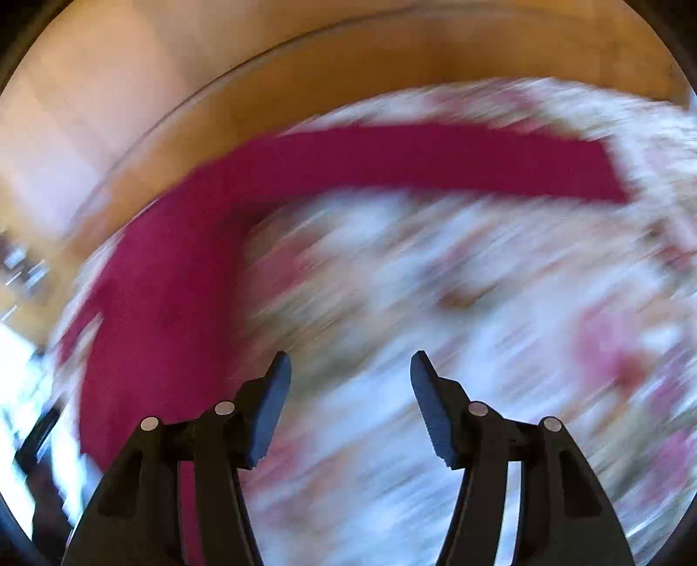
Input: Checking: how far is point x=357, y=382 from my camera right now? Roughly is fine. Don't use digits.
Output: Fifteen centimetres.
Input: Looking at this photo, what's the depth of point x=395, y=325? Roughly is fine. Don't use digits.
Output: Seventeen centimetres.
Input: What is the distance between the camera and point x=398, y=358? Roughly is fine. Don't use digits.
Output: Sixteen centimetres.
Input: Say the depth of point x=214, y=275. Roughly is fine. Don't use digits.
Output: Twenty-four centimetres.
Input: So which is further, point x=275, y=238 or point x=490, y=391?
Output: Point x=275, y=238.
